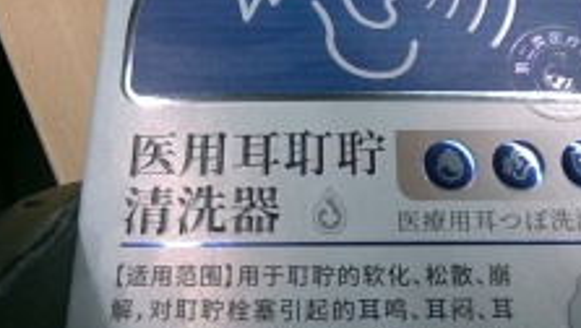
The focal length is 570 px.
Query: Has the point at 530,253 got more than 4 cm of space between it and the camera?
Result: Yes.
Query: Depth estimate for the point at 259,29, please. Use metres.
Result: 0.085 m.
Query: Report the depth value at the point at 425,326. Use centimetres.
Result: 7.2 cm.
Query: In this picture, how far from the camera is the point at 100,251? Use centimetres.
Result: 7.7 cm.
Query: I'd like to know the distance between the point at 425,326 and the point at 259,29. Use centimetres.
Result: 4.8 cm.
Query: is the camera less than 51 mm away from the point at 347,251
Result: No.
